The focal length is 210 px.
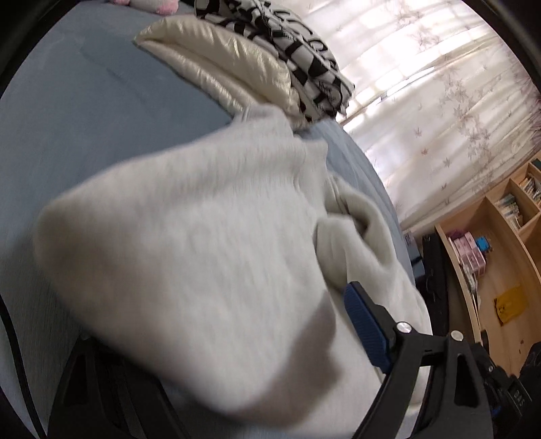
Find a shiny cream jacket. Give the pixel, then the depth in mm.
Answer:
(220, 68), 193 mm

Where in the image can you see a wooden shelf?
[490, 236]

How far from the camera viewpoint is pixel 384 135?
1.019 meters

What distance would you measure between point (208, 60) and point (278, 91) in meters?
0.100

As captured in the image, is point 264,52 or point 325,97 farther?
point 325,97

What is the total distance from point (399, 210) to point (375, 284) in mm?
1296

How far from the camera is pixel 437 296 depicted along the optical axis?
81.0cm

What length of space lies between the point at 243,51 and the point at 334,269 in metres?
0.245

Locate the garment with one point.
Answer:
(186,236)

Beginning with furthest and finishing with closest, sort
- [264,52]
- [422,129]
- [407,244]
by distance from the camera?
[407,244]
[422,129]
[264,52]

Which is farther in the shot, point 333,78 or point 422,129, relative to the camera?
point 422,129

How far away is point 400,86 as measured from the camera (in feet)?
2.596

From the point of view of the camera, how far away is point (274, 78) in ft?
0.625

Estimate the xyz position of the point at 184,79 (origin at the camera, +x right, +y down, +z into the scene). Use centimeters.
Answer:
(-10.9, -19.2, 19.9)

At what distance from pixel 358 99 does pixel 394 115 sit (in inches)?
9.06

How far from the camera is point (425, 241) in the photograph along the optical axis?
105.2cm

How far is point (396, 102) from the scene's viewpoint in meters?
0.863

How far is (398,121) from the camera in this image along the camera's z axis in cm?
92.5

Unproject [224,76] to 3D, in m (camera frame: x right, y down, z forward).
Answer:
(-0.054, -0.185, 0.199)

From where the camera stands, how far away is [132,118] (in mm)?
122
